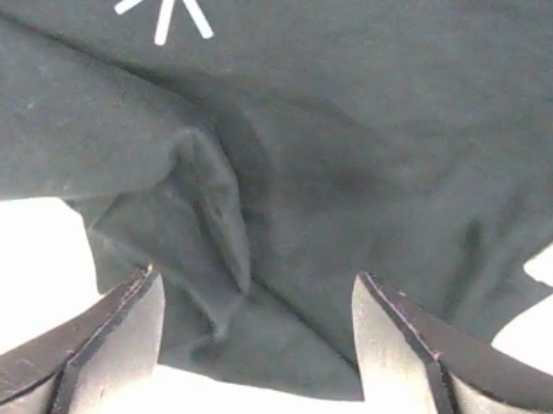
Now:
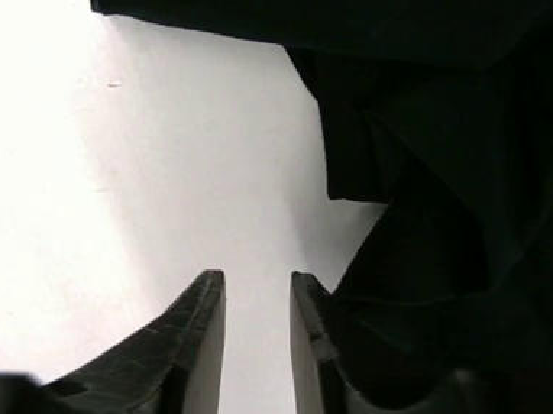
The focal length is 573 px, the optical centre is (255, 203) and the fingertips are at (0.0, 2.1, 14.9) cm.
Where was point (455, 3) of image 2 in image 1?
[115, 154]
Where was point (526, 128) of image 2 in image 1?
[208, 213]
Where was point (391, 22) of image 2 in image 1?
[77, 177]
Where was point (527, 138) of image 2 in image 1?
[211, 220]
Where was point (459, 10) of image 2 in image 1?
[119, 158]
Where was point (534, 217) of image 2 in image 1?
[235, 273]
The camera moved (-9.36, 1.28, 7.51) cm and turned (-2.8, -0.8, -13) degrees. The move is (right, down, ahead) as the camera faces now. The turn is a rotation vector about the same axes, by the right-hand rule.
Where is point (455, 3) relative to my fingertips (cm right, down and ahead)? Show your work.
Match in image 1: (115, 154)
Lens distortion: small
With the camera's turn undone = (115, 154) rotated by (2.8, 0.8, 13) degrees = (140, 97)
Disparity in x = 140 - 455 = -315 px
Pixels from centre = 140 - 255 = -115 px
Depth = (focal length × move right - pixels from centre × move ahead) / disparity = (573 × (-9.36) - (-115) × 7.51) / (-315) = (-5363.28 - (-863.65)) / (-315) = -4499.63 / (-315) = 14.3 cm
Right of the camera = (x - centre x) × depth / focal length = (455 - 255) × 14.3 / 573 = 5.0 cm
Down from the camera = (y - centre y) × depth / focal length = (3 - 203) × 14.3 / 573 = -5.0 cm
Offset = (right, down, depth) - fingertips = (5.0, -5.0, 14.3) - (0.0, 2.1, 14.9) = (5.0, -7.1, -0.6) cm
Between the fingers? no
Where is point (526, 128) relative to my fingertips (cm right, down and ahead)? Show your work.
Match in image 1: (208, 213)
Lens distortion: small
With the camera's turn undone = (208, 213) rotated by (2.8, 0.8, 13) degrees = (218, 175)
Disparity in x = 218 - 526 = -308 px
Pixels from centre = 218 - 255 = -37 px
Depth = (focal length × move right - pixels from centre × move ahead) / disparity = (573 × (-9.36) - (-37) × 7.51) / (-308) = (-5363.28 - (-277.87)) / (-308) = -5085.41 / (-308) = 16.5 cm
Right of the camera = (x - centre x) × depth / focal length = (526 - 255) × 16.5 / 573 = 7.8 cm
Down from the camera = (y - centre y) × depth / focal length = (128 - 203) × 16.5 / 573 = -2.2 cm
Offset = (right, down, depth) - fingertips = (7.8, -2.2, 16.5) - (0.0, 2.1, 14.9) = (7.8, -4.3, 1.6) cm
Between the fingers? no
